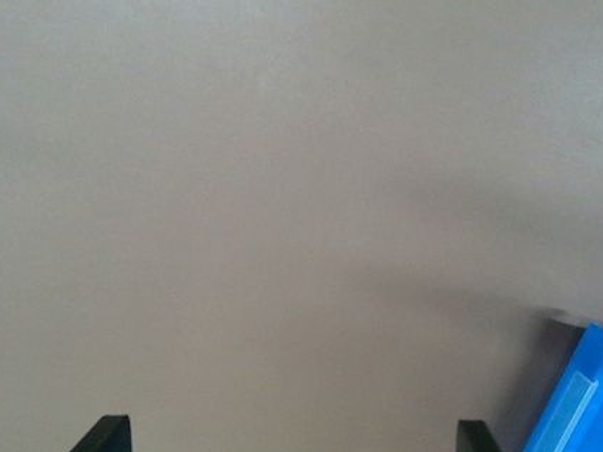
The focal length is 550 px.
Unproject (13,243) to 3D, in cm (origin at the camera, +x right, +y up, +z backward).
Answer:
(-28.4, -1.7, -55.8)

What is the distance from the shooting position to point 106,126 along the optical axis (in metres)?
0.520

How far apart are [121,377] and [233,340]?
12.8 centimetres

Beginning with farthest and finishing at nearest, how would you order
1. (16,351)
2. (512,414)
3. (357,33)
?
(16,351)
(512,414)
(357,33)

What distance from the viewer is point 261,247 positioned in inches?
21.01

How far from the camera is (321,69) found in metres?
0.489

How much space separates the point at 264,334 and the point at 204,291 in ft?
0.241

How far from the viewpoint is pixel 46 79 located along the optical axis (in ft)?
1.690

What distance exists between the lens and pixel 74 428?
603 mm

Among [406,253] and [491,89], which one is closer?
[491,89]

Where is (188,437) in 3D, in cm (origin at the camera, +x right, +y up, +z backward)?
(-12.1, -22.8, -59.3)

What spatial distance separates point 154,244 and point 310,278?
0.507ft

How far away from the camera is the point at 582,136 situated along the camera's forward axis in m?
0.483

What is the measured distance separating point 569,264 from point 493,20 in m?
0.234

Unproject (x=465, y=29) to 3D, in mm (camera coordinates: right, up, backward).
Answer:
(141, 168, -471)

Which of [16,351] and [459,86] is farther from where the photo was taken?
[16,351]

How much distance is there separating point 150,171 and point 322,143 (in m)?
0.164

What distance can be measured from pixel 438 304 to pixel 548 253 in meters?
0.114

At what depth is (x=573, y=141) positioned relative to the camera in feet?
1.590

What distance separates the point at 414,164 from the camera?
502mm

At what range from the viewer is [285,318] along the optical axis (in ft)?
1.799

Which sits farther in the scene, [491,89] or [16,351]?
[16,351]

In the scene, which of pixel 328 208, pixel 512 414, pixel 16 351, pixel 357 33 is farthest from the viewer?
pixel 16 351
